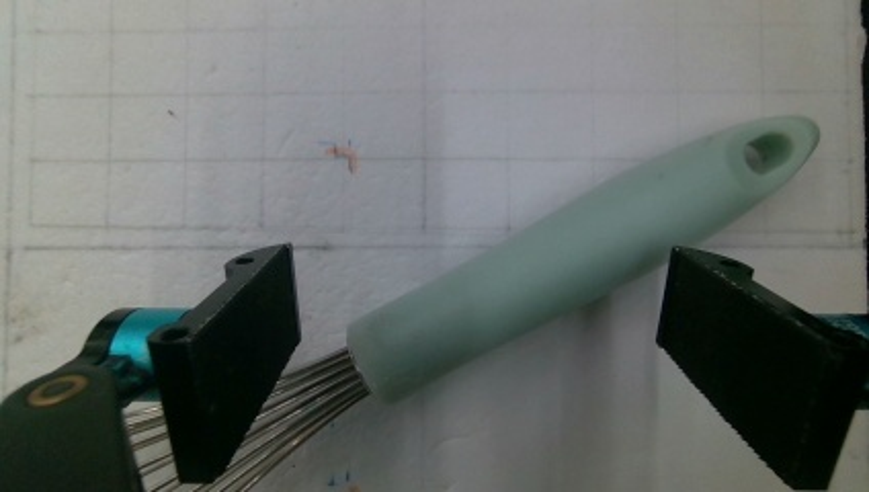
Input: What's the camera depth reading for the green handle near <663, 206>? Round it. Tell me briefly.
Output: I'd say 11 cm.
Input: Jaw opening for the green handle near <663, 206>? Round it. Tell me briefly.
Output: The green handle near <663, 206>: about 2 cm.
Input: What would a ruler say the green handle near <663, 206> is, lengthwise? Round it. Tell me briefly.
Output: That's around 13 cm.
